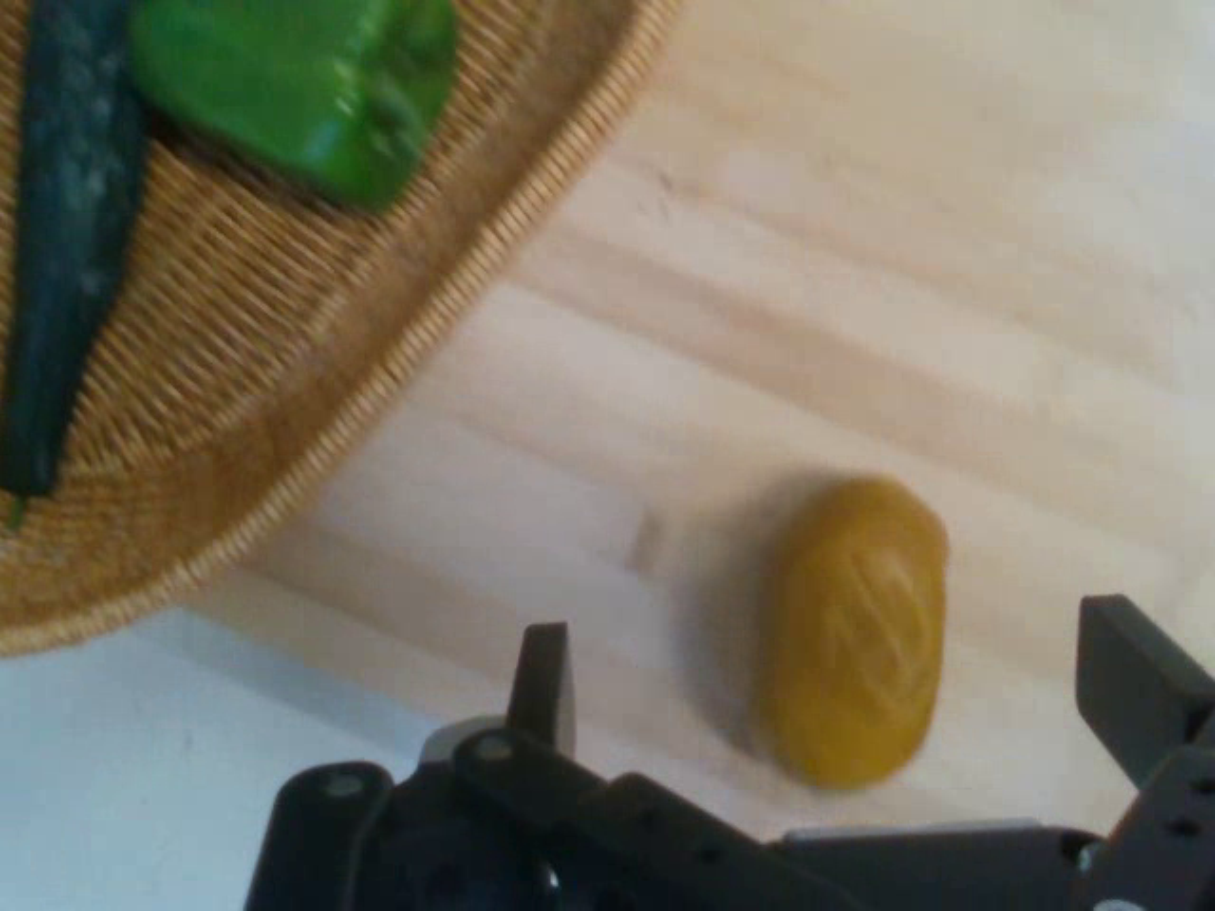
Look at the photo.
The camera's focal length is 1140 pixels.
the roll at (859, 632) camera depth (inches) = 12
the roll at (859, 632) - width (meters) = 0.05
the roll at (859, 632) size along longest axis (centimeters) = 9
